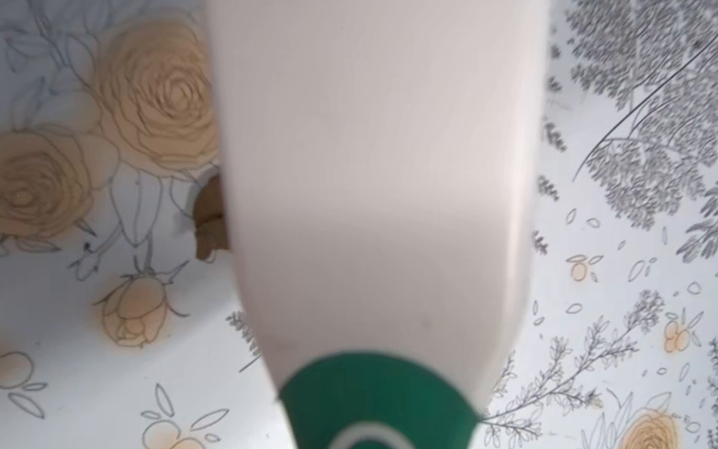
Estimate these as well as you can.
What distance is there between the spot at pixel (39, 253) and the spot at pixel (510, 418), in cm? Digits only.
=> 16.5
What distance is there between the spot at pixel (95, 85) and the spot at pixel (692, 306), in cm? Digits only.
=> 24.8
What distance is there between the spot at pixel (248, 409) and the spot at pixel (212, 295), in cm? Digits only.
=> 3.6
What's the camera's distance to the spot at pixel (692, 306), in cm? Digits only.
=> 21.4
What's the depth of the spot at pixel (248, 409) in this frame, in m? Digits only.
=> 0.147
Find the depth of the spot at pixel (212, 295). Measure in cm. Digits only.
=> 14.1
